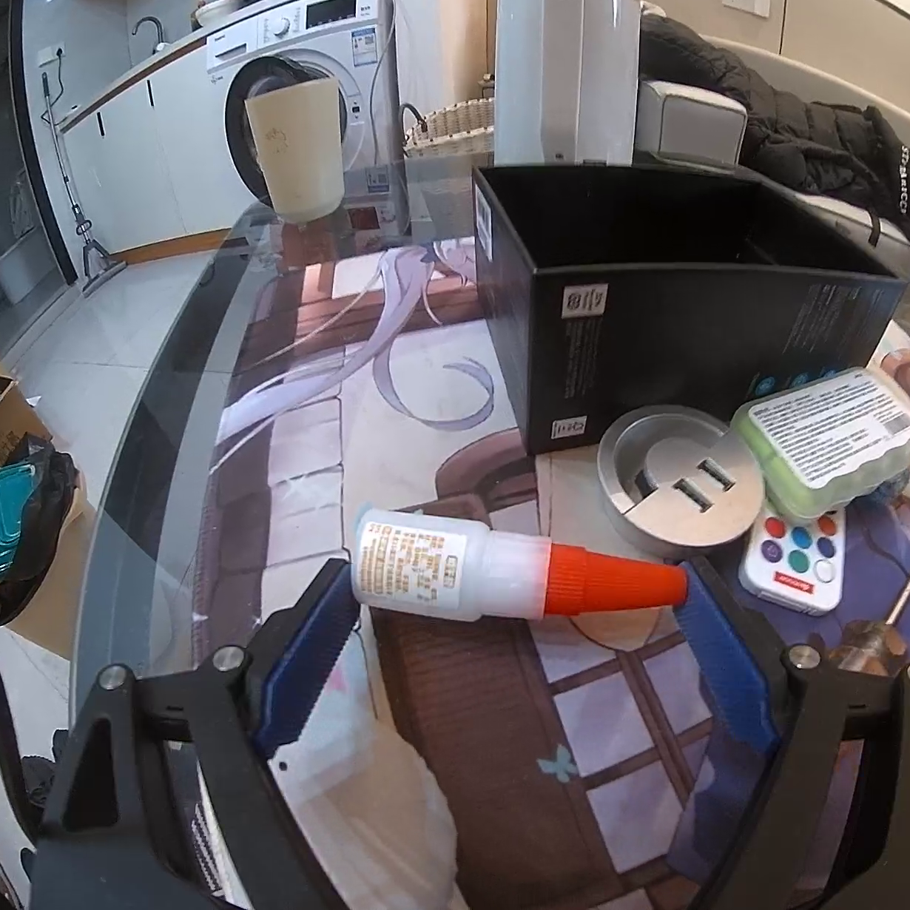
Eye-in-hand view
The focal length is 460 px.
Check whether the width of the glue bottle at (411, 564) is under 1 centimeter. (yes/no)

no

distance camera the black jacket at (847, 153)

about 74.5 centimeters

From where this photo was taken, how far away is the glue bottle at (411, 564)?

about 10.3 centimeters

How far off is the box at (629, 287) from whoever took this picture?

about 12.1 centimeters

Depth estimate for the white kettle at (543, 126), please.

about 29.5 centimeters

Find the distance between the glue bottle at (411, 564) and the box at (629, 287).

about 9.4 centimeters

